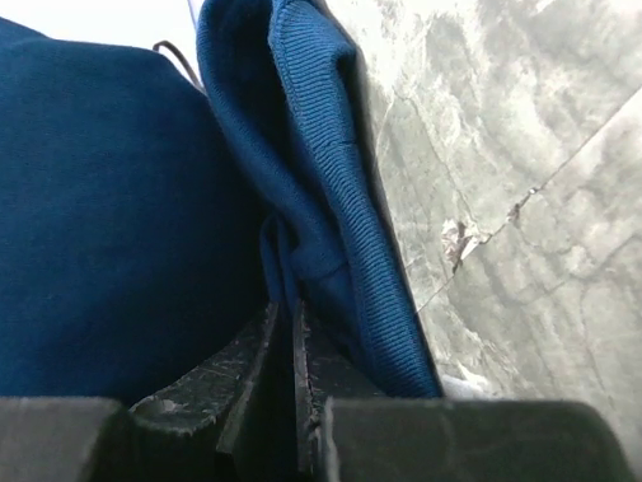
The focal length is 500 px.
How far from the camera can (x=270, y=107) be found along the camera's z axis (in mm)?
137

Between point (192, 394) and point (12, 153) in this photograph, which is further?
point (12, 153)

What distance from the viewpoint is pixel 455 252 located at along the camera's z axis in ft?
0.264

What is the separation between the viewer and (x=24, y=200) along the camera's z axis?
0.362 ft

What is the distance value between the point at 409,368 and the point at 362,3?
0.236ft

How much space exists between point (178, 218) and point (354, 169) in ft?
0.165

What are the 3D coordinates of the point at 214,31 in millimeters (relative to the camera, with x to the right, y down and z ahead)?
(-28, -55, 130)

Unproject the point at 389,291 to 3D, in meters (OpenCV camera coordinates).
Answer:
(0.014, 0.011, 0.104)

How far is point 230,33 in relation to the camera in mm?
133

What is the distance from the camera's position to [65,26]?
635 millimetres

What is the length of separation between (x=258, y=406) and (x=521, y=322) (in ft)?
0.138

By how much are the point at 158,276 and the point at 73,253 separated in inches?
0.79

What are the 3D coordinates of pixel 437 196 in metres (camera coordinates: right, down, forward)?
(0.019, -0.007, 0.083)

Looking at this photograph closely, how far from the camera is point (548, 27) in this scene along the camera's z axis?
2.01 inches

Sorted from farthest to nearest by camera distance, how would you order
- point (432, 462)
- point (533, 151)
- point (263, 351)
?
point (263, 351), point (533, 151), point (432, 462)

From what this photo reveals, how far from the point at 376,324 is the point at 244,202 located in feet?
0.205

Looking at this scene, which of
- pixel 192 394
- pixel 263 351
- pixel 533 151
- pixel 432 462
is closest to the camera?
pixel 432 462

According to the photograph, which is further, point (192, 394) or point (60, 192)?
point (60, 192)

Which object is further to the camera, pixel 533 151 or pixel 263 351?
pixel 263 351

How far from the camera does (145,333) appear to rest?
11.6 cm

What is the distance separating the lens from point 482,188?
0.069m

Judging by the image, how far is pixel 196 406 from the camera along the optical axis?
0.240ft

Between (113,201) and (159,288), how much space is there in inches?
0.94
